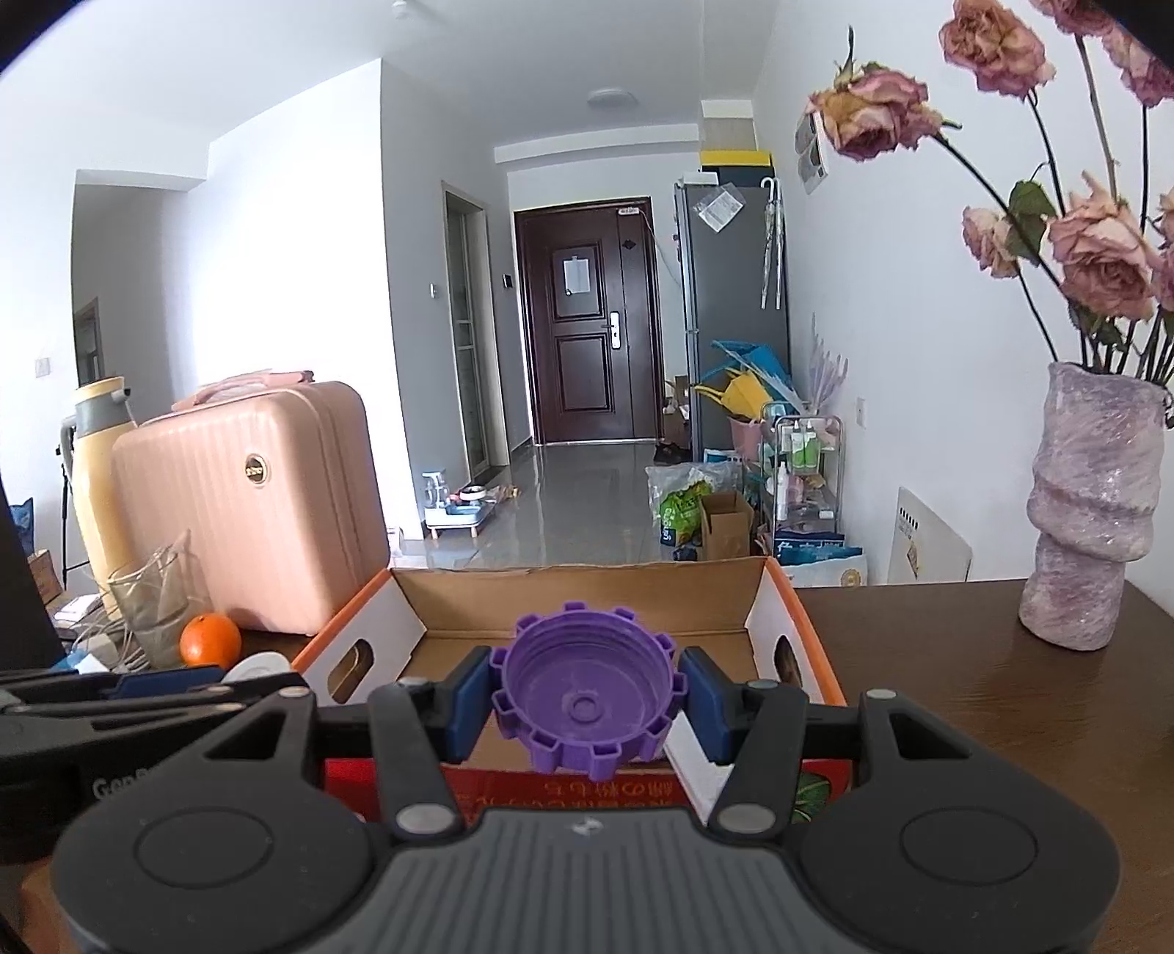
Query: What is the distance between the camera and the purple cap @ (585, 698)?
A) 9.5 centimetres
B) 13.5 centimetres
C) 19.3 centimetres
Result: B
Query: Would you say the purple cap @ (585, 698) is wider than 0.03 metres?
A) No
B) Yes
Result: B
